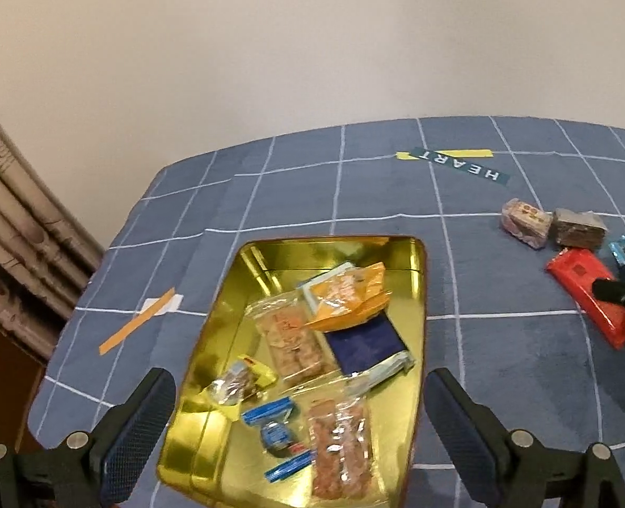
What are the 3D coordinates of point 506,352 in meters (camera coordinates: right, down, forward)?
(0.159, 0.076, 0.221)

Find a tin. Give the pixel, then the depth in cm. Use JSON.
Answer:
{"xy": [260, 262], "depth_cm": 33.1}

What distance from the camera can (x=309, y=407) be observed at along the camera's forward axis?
23.8cm

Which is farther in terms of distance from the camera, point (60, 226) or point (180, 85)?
point (60, 226)

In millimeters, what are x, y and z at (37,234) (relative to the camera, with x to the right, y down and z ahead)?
(-832, -81, 725)

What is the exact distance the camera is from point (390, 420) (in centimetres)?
21.5

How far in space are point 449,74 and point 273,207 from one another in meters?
0.344

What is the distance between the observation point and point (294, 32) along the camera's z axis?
41.2cm

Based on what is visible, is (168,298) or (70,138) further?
(70,138)

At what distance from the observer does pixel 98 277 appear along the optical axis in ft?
1.478

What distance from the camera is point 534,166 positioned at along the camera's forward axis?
34.7 cm

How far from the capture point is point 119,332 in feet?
1.165

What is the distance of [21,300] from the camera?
2.208 feet

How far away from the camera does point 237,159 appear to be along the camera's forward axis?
0.547m

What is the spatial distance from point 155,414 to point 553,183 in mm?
448

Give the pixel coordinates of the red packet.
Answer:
(580, 274)

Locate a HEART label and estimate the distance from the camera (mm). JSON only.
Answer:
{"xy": [459, 166], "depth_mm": 383}

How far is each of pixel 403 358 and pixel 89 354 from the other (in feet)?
1.280

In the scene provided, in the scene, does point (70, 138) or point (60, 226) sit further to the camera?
point (60, 226)

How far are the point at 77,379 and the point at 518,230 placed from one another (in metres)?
0.553
